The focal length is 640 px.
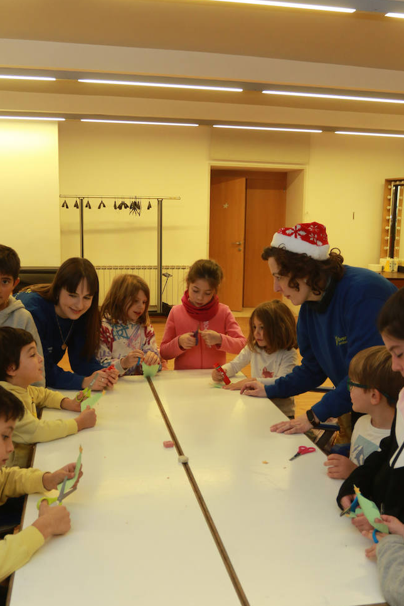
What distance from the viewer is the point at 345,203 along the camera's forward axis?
10.2 m

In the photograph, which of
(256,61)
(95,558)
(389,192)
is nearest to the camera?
(95,558)

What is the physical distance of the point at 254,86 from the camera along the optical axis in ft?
21.0

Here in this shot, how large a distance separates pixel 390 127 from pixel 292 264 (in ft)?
24.0

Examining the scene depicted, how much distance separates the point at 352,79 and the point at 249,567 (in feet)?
19.8

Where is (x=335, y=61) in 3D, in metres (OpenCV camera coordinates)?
(1.30, -2.34, 6.36)

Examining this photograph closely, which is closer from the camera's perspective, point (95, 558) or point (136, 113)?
point (95, 558)

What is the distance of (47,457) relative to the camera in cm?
207

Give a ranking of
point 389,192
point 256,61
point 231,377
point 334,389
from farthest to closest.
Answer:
point 389,192
point 256,61
point 231,377
point 334,389

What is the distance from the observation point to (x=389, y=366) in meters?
1.95

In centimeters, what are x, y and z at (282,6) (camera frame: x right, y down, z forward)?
(52, -191, 425)

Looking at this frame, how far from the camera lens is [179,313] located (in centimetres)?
360

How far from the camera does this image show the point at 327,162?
33.3 ft

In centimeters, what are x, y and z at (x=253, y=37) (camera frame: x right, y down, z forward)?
(43, -224, 556)

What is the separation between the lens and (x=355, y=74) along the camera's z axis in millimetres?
6561

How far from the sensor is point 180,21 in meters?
5.11

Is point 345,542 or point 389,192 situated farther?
point 389,192

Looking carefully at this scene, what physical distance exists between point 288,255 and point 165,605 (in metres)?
1.44

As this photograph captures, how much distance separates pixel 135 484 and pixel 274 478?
42 cm

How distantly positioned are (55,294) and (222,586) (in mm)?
1959

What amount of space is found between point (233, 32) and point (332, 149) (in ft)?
16.6

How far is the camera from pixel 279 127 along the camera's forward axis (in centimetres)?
907

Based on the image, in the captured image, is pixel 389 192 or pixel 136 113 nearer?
pixel 136 113
